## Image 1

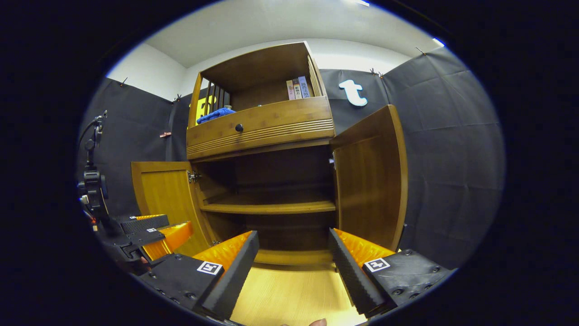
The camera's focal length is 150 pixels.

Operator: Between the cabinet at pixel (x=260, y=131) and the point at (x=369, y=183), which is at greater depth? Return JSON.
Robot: {"value": "cabinet at pixel (x=260, y=131)"}
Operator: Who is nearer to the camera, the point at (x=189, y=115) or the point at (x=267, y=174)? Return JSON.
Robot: {"value": "point at (x=189, y=115)"}
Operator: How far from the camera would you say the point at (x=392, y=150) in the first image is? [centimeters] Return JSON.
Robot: {"value_cm": 12.8}
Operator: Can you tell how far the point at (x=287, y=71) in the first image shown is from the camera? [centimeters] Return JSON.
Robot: {"value_cm": 67.4}
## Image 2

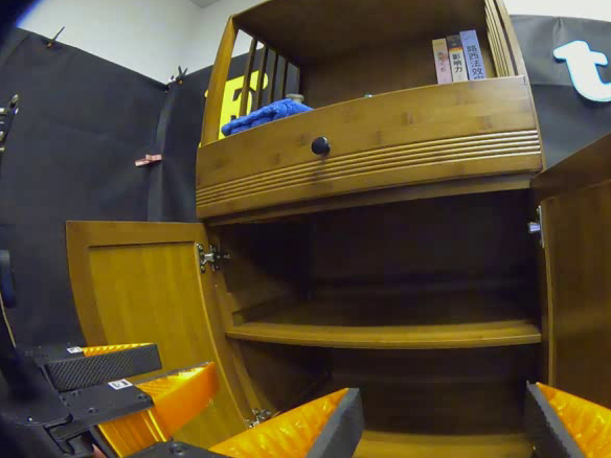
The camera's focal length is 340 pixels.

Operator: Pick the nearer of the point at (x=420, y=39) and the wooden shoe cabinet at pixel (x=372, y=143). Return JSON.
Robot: {"value": "wooden shoe cabinet at pixel (x=372, y=143)"}
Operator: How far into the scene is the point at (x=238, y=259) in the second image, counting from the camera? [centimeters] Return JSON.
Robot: {"value_cm": 69.5}
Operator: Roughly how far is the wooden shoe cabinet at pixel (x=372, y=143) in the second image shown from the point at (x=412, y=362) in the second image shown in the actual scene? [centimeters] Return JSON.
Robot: {"value_cm": 66.5}
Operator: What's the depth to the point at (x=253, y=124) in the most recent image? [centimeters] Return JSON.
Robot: {"value_cm": 59.7}
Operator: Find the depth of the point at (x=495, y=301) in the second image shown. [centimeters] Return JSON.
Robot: {"value_cm": 53.4}
